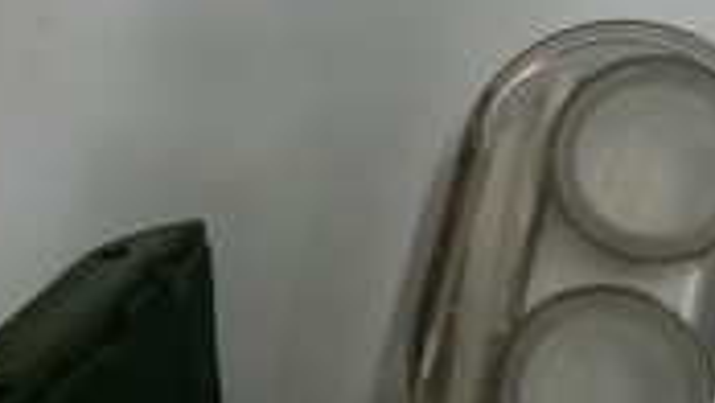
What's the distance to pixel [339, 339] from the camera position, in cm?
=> 13.0 centimeters
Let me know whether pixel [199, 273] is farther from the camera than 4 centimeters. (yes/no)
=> yes
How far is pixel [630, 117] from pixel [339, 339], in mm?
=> 52 millimeters
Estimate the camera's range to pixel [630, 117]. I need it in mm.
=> 108 millimeters
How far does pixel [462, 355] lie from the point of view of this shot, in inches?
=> 4.2 inches
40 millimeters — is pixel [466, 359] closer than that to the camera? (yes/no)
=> no
